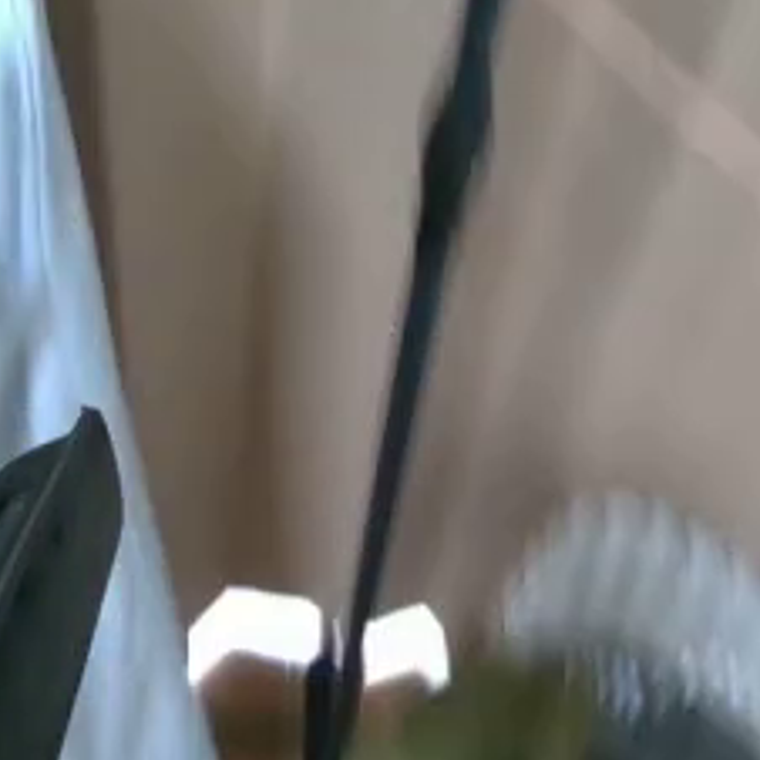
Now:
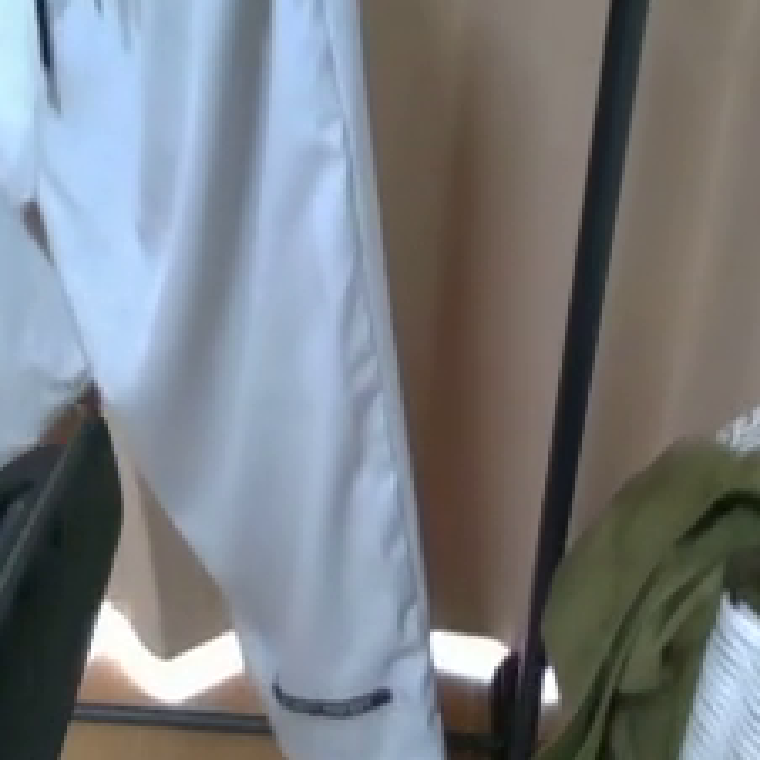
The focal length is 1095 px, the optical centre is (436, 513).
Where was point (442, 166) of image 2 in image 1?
[249, 269]
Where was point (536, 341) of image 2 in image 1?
[346, 410]
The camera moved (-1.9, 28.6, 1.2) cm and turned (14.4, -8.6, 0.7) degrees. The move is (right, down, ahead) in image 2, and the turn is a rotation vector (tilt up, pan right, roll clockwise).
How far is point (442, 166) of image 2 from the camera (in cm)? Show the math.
Same point in image 1: (249, 269)
Lens distortion: small
With the camera's turn undone = (249, 269) rotated by (-14.4, 8.6, -0.7) degrees = (417, 551)
Disparity in y = 551 - 166 = 385 px
Pixels from centre = 551 - 513 = 38 px
Depth = (focal length * move down - pixels from centre * move ahead) / disparity = (1095 * 28.6 - 38 * 1.2) / 385 = (31317 - 45.6) / 385 = 31271.4 / 385 = 81.2 cm
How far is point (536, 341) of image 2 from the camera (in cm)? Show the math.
Same point in image 1: (346, 410)
Lens distortion: small
With the camera's turn undone = (346, 410) rotated by (-14.4, 8.6, -0.7) degrees = (512, 688)
Disparity in y = 688 - 341 = 347 px
Pixels from centre = 688 - 513 = 175 px
Depth = (focal length * move down - pixels from centre * move ahead) / disparity = (1095 * 28.6 - 175 * 1.2) / 347 = (31317 - 210) / 347 = 31107 / 347 = 89.6 cm
